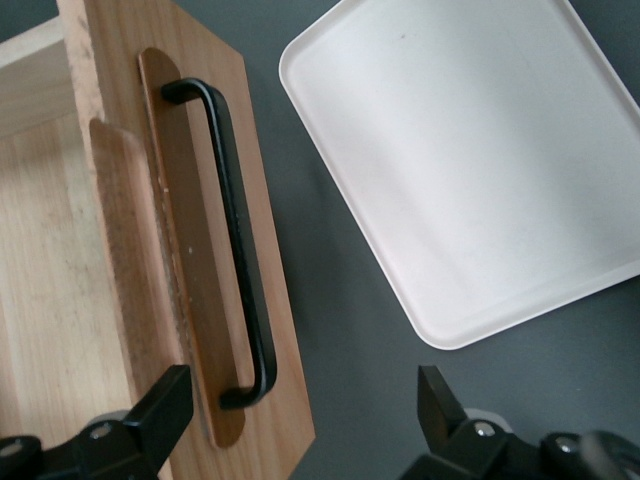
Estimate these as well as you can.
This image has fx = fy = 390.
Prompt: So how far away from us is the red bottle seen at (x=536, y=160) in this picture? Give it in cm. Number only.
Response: Not in the image

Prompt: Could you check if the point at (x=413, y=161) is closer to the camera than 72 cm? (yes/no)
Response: Yes

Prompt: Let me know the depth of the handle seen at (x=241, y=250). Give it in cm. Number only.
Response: 18.0

